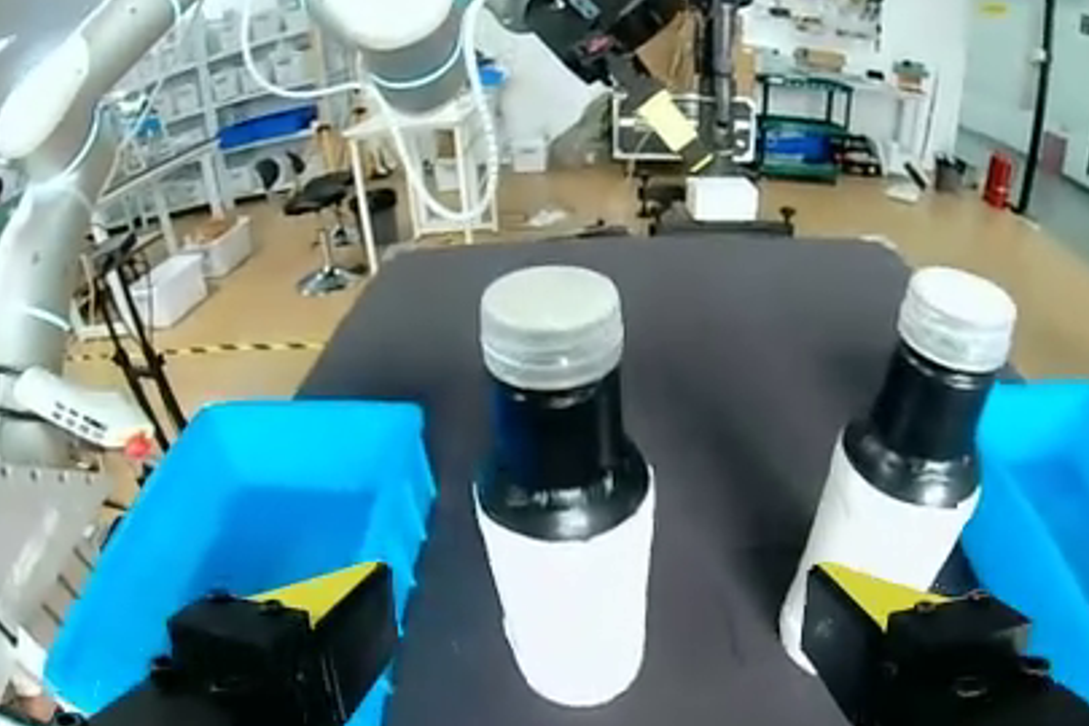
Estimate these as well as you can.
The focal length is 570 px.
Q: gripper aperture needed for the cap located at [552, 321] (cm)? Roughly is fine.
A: Approx. 4 centimetres
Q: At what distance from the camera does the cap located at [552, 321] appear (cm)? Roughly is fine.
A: Approx. 14 centimetres
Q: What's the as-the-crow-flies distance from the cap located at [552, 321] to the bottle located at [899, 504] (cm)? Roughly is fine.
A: Approx. 13 centimetres
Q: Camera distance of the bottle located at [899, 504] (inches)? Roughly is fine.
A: Approx. 7 inches
